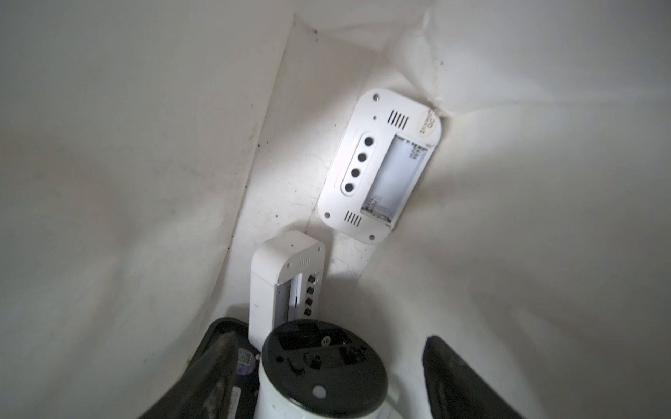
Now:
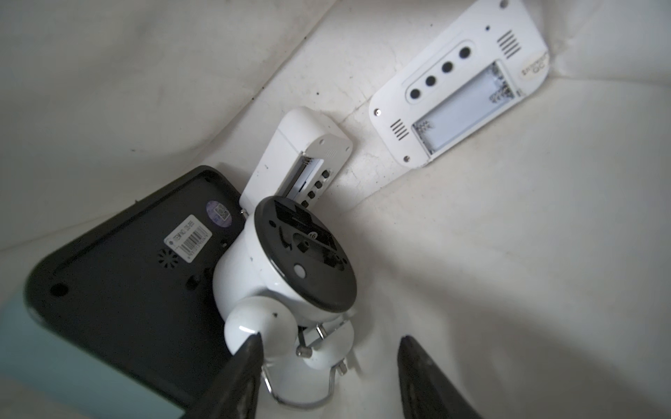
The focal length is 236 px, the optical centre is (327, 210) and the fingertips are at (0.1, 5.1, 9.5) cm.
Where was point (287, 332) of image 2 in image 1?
out of view
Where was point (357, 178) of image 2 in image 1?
[344, 262]
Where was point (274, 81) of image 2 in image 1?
[238, 227]
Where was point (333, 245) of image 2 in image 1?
[348, 339]
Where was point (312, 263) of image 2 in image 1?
[330, 373]
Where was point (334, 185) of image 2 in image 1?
[329, 277]
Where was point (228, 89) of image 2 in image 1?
[203, 259]
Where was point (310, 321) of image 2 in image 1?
out of view
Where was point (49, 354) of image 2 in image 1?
out of view
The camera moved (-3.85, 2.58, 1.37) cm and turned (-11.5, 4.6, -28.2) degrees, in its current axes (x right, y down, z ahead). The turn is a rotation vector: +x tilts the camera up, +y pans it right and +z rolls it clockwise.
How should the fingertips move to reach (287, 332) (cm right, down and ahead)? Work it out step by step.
Same point in image 1: out of view, so can't triangulate
Depth ≈ 11.0 cm
Right of the camera ≈ -1.8 cm
Down from the camera ≈ 5.3 cm
From the fingertips = (right, down, depth) − fingertips = (-1.8, 5.3, 11.0) − (0.1, 5.1, 9.5) = (-1.9, 0.2, 1.5) cm
Is that point where the fingertips would close? maybe
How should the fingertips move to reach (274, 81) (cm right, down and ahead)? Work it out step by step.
Same point in image 1: (238, 227)
Lens distortion: small, but non-square pixels can throw off triangulation
Depth ≈ 16.6 cm
Right of the camera ≈ -3.7 cm
Down from the camera ≈ -8.5 cm
From the fingertips = (right, down, depth) − fingertips = (-3.7, -8.5, 16.6) − (0.1, 5.1, 9.5) = (-3.8, -13.6, 7.1) cm
Is that point where the fingertips would close? no
